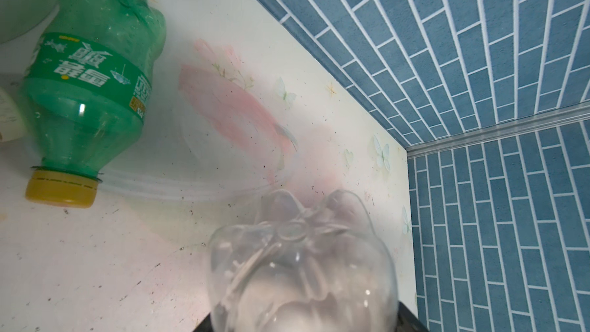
| the green bottle seen at (92, 81) separation from fingertips | 0.178 m |
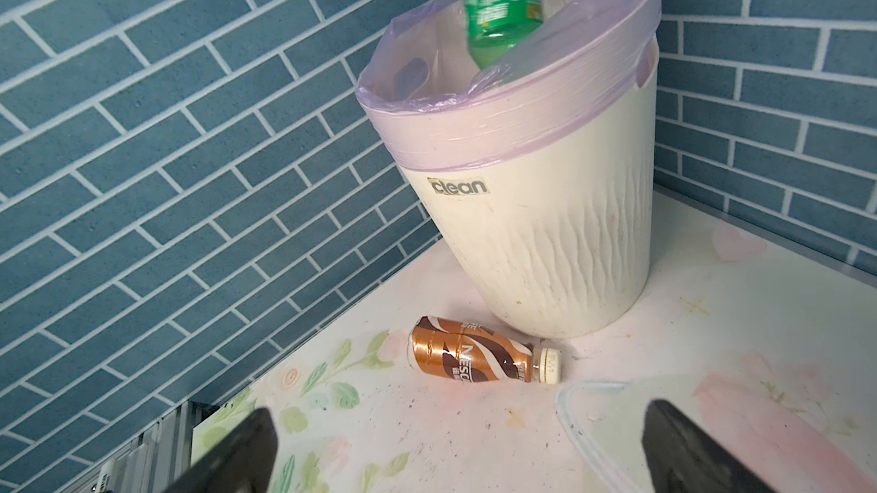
| the cream bin seen at (535, 236) separation from fingertips | 0.233 m |
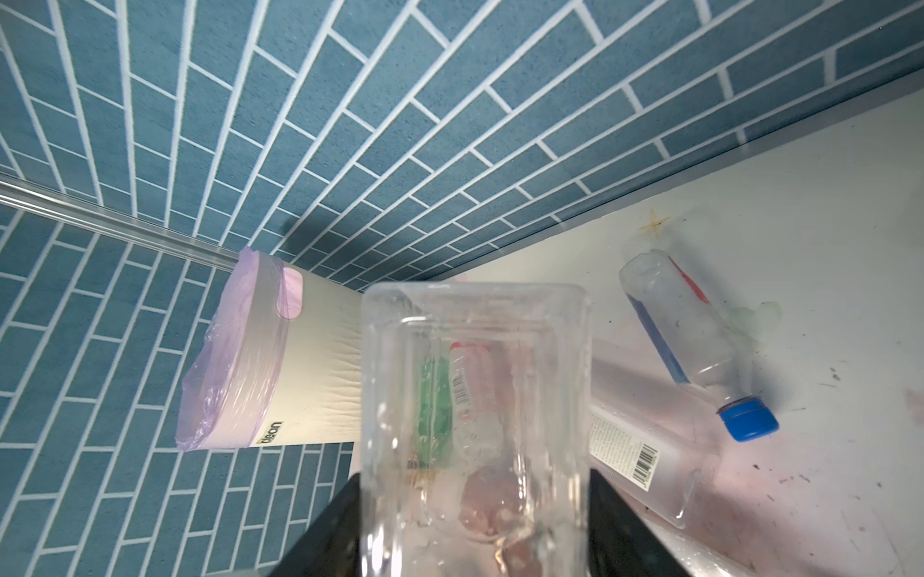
| the cream bin seen at (320, 359) separation from fingertips | 0.390 m |
